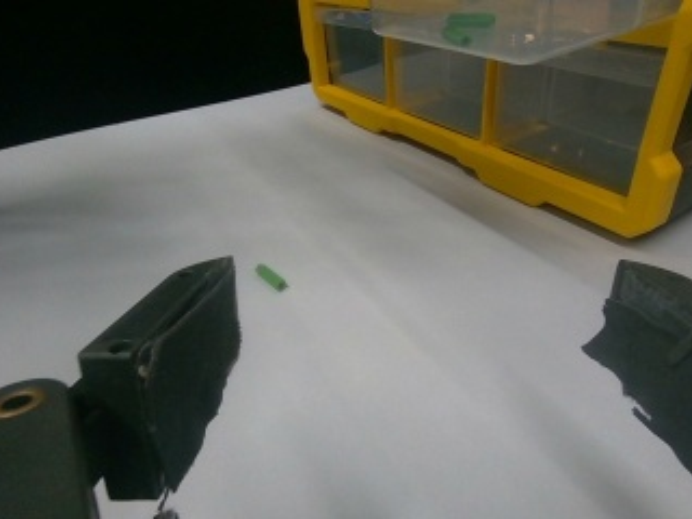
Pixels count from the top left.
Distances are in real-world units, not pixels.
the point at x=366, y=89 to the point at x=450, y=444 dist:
0.372 m
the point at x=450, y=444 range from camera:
0.178 m
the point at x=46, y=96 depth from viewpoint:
0.830 m
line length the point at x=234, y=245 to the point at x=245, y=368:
0.112 m
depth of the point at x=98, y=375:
0.064 m
